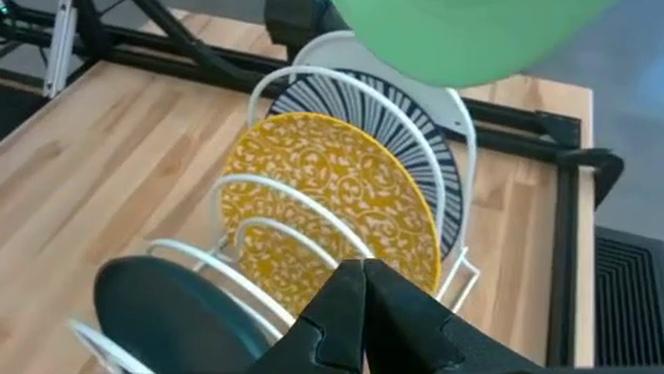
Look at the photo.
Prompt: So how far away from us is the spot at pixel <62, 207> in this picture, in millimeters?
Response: 539

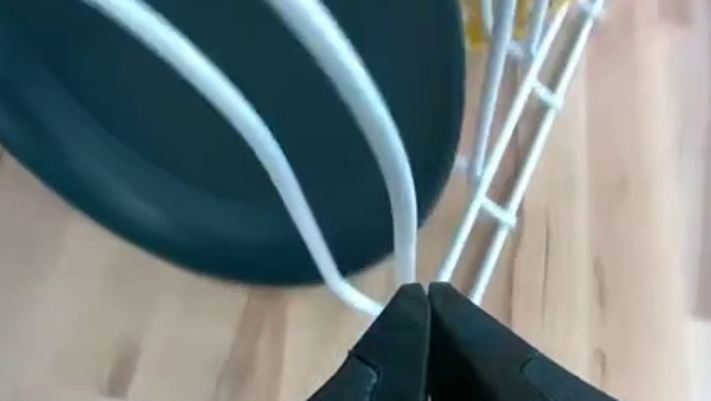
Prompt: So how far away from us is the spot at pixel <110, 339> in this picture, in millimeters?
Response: 213

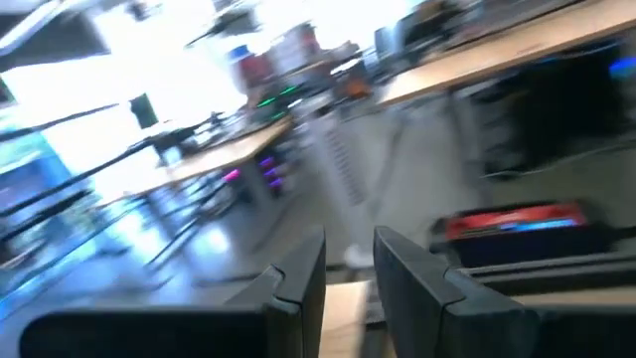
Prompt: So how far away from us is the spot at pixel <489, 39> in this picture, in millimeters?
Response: 2003

